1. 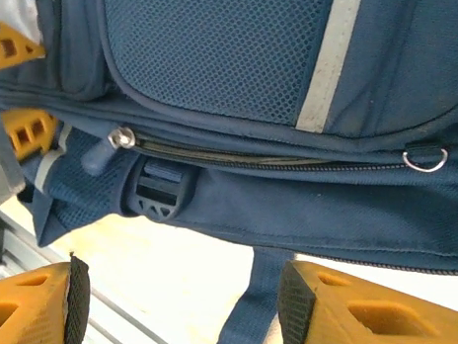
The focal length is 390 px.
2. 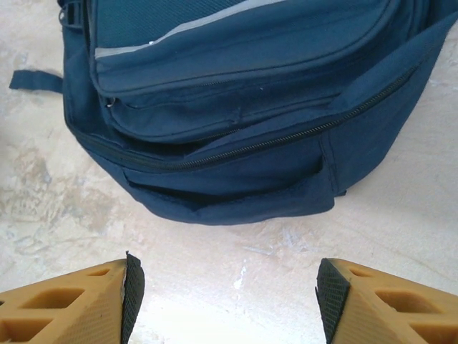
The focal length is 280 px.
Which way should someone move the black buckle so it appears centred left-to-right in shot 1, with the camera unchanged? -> right
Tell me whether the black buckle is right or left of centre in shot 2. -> left
